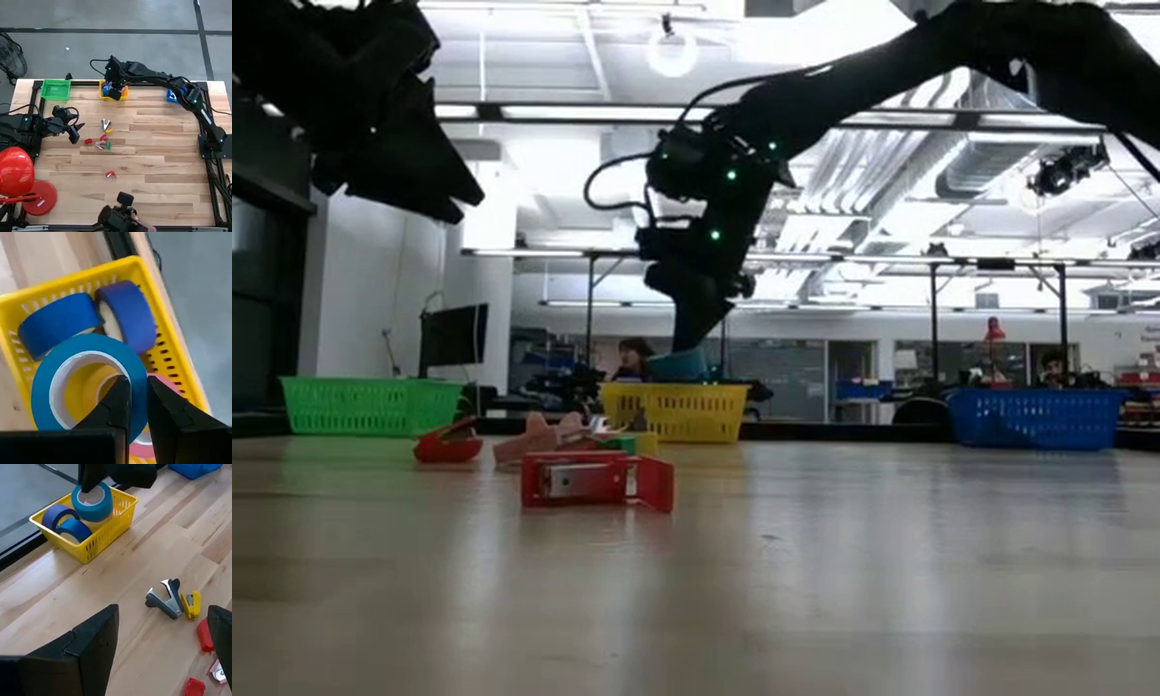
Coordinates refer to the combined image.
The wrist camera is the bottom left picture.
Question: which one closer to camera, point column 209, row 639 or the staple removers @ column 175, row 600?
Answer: point column 209, row 639

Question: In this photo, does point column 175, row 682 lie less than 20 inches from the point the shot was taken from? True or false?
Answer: True

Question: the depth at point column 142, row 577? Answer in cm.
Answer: 33.4

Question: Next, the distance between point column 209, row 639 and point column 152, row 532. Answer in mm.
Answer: 228

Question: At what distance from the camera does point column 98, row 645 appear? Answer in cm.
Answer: 7.6

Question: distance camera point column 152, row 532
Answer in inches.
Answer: 15.6

